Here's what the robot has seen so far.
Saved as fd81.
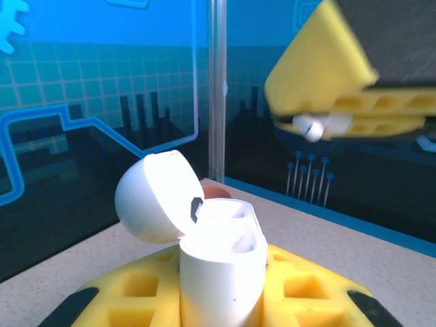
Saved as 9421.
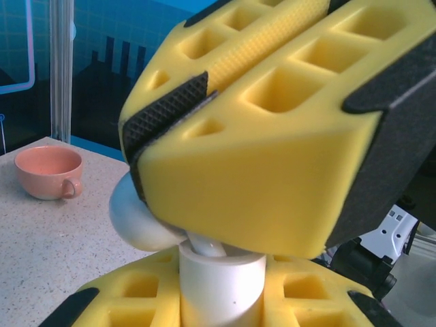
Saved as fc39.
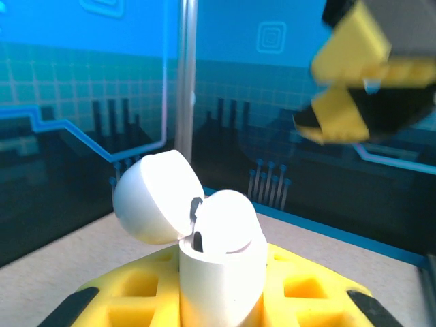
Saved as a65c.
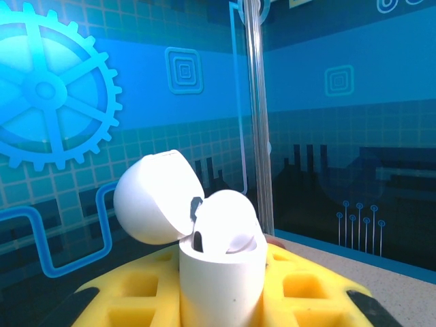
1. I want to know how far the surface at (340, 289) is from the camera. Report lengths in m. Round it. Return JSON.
{"result_m": 0.06}
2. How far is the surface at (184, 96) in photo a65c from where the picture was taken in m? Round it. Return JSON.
{"result_m": 0.70}
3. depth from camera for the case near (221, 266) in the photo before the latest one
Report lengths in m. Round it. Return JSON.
{"result_m": 0.05}
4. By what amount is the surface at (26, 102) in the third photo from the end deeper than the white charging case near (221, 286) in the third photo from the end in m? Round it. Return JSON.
{"result_m": 0.60}
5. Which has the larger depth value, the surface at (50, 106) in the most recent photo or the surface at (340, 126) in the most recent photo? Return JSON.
{"result": "surface at (340, 126) in the most recent photo"}
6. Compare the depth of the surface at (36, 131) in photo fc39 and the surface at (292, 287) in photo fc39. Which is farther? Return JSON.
{"result": "surface at (36, 131) in photo fc39"}
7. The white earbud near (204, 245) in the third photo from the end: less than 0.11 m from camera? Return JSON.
{"result": true}
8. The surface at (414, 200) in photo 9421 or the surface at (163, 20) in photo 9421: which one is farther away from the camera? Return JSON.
{"result": "surface at (163, 20) in photo 9421"}
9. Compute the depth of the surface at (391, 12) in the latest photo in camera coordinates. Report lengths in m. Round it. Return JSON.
{"result_m": 0.60}
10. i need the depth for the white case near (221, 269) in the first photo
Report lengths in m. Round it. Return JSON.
{"result_m": 0.05}
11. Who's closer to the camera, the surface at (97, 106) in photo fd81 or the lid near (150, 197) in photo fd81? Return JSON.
{"result": "lid near (150, 197) in photo fd81"}
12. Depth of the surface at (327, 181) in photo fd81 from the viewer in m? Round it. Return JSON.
{"result_m": 0.70}
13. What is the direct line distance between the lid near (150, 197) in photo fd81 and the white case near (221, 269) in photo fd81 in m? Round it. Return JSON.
{"result_m": 0.02}
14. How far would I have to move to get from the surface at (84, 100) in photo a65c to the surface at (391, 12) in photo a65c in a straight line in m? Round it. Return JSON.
{"result_m": 0.70}
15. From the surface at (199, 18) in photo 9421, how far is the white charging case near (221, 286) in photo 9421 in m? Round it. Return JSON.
{"result_m": 0.07}
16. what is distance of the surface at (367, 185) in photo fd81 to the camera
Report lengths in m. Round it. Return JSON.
{"result_m": 0.64}
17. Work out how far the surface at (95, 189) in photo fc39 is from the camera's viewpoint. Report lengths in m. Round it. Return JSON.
{"result_m": 0.65}
